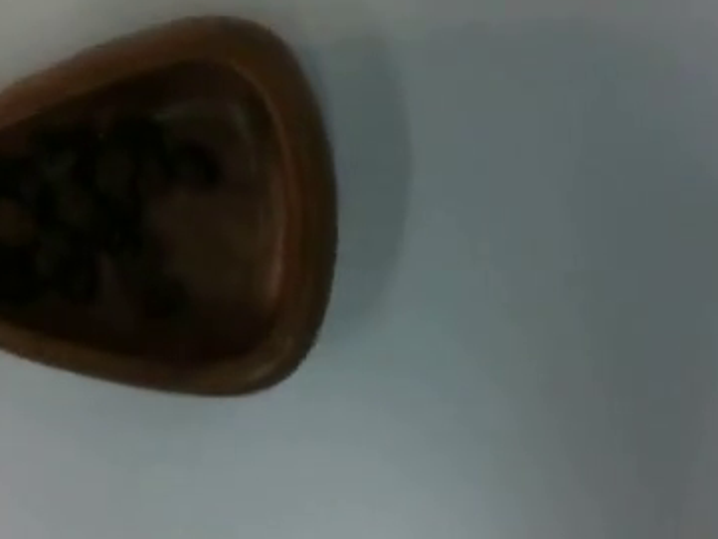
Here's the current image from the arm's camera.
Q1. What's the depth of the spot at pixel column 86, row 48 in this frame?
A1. About 26.4 centimetres.

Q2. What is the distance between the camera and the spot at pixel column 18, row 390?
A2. About 26.6 centimetres.

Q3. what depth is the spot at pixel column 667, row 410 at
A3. About 26.2 centimetres.

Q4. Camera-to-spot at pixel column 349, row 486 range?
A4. About 26.4 centimetres.

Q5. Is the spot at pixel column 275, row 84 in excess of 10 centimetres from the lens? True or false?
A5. True.

